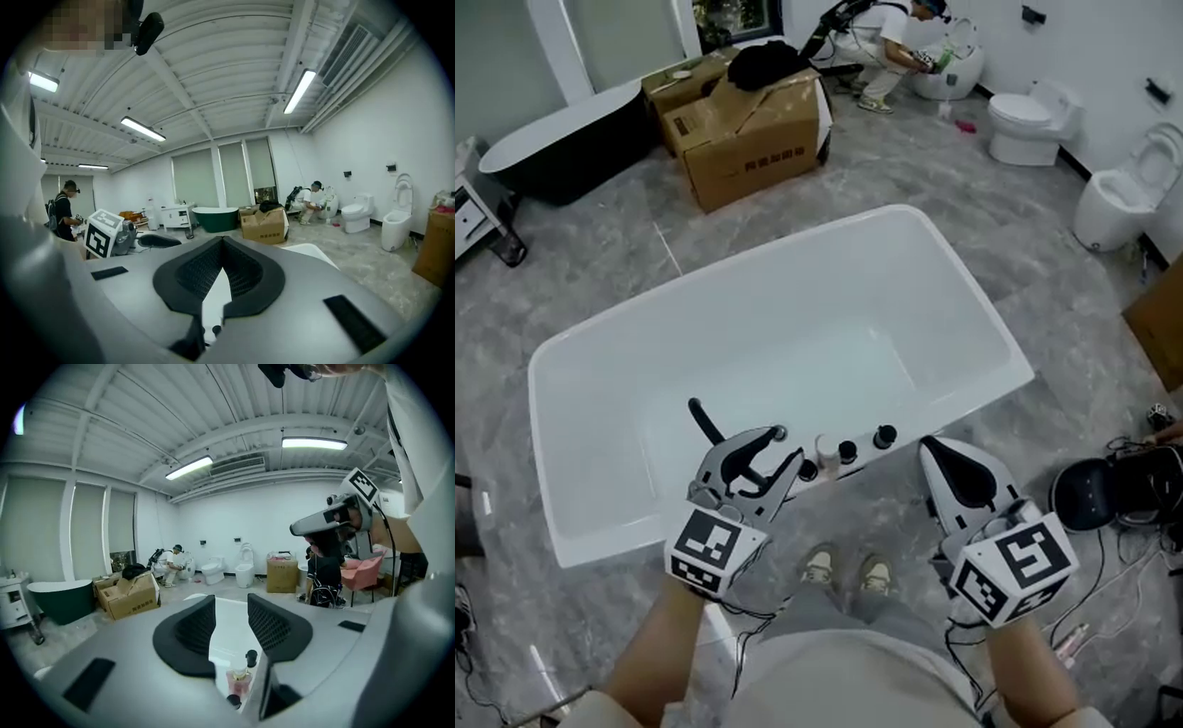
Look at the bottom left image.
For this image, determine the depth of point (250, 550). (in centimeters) Its depth is about 256.6 centimeters.
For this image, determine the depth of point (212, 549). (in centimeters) Its depth is about 320.1 centimeters.
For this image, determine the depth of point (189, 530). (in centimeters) Its depth is about 344.6 centimeters.
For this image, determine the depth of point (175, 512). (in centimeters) Its depth is about 350.4 centimeters.
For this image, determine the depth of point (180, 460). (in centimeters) Its depth is about 184.2 centimeters.
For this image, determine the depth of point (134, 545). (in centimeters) Its depth is about 229.5 centimeters.
